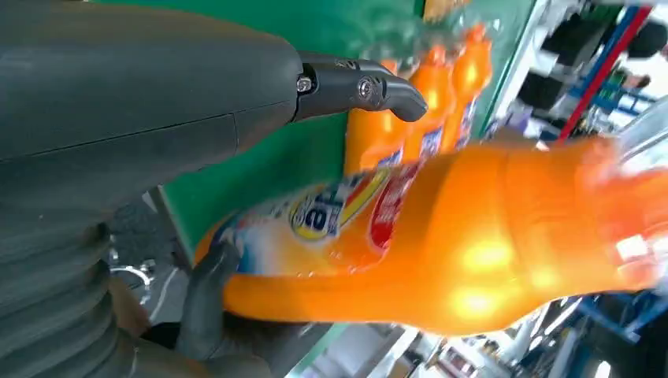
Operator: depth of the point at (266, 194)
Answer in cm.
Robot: 34.7
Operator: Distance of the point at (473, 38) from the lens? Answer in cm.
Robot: 44.6
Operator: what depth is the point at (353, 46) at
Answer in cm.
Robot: 33.2
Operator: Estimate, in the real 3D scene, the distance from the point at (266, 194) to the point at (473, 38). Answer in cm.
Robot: 34.1
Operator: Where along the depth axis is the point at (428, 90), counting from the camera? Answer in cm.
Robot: 40.7
